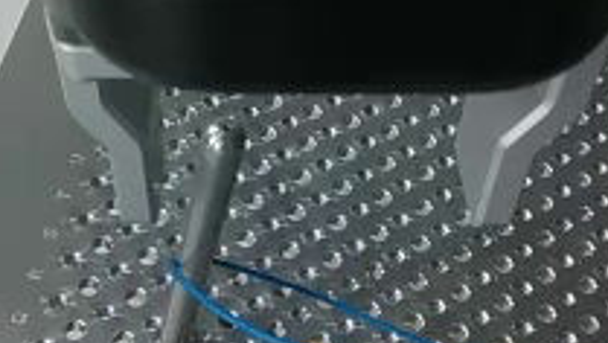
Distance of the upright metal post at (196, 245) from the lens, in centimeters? About 27.2 centimeters
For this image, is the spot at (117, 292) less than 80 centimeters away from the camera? Yes
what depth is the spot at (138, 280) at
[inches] About 14.7 inches
